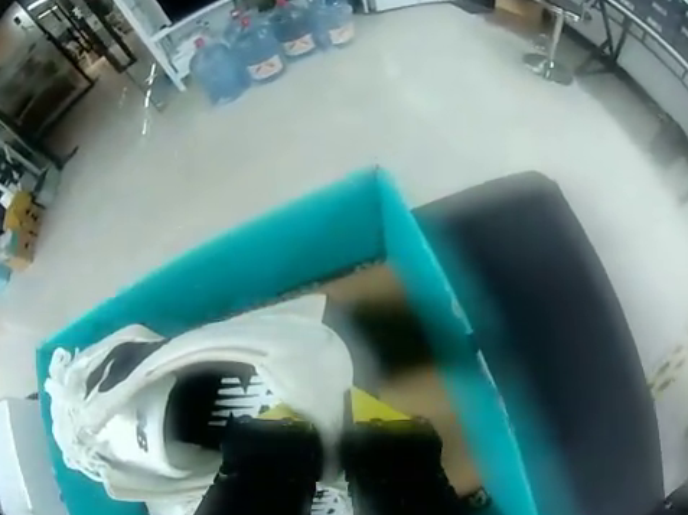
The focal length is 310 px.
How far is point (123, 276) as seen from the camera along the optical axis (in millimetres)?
1438

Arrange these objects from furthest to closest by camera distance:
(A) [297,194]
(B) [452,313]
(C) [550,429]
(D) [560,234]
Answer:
(A) [297,194] > (D) [560,234] > (C) [550,429] > (B) [452,313]

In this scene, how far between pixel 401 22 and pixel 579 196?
1.80 meters

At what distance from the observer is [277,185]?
141.1cm

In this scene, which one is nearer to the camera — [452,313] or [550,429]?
[452,313]

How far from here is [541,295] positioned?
284mm

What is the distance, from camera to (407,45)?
1.68m

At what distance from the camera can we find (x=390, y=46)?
1693 mm

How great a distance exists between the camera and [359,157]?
54.36 inches

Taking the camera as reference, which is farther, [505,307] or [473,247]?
[473,247]

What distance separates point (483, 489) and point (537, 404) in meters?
0.10

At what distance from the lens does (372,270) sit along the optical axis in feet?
1.05

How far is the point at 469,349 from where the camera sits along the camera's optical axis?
0.503 feet

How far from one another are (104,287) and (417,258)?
77.41 inches

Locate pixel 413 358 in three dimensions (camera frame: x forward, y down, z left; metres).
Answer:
(0.281, 0.098, -0.068)

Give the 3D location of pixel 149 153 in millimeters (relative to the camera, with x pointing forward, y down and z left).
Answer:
(1770, -769, 1380)

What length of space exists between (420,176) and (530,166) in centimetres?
56.4
